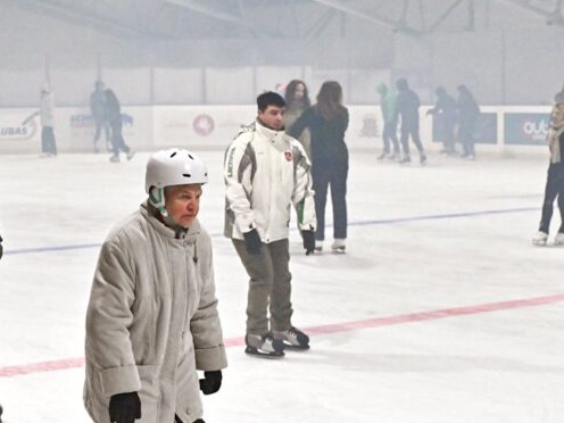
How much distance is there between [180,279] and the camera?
465cm

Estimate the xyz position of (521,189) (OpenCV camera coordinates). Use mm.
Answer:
(3549, -327, 22531)

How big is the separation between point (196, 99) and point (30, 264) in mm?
24932

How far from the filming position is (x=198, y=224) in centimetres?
484

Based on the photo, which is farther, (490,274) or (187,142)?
(187,142)

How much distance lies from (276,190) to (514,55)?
27.3 m

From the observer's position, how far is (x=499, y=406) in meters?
7.36

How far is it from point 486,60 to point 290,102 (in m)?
22.2

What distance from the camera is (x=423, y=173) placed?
26.9 meters

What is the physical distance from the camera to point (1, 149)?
115 ft

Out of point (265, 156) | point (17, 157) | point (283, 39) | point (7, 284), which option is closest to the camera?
point (265, 156)

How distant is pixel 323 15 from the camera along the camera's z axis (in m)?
41.2

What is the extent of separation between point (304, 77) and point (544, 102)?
21.3 feet

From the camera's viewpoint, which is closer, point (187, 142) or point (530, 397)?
point (530, 397)

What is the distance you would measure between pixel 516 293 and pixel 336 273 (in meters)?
1.93

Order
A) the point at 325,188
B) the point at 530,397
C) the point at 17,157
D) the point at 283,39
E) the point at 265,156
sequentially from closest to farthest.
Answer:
the point at 530,397
the point at 265,156
the point at 325,188
the point at 17,157
the point at 283,39

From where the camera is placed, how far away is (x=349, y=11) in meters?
37.8

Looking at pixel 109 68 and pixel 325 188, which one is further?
pixel 109 68

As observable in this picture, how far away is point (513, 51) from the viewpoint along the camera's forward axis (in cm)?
3556

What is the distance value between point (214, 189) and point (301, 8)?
64.1 ft

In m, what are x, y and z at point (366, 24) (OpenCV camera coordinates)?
(2.22, -4.91, 39.91)

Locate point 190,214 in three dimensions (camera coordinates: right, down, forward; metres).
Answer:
(-0.28, 0.01, 4.59)

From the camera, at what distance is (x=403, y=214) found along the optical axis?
60.7 feet
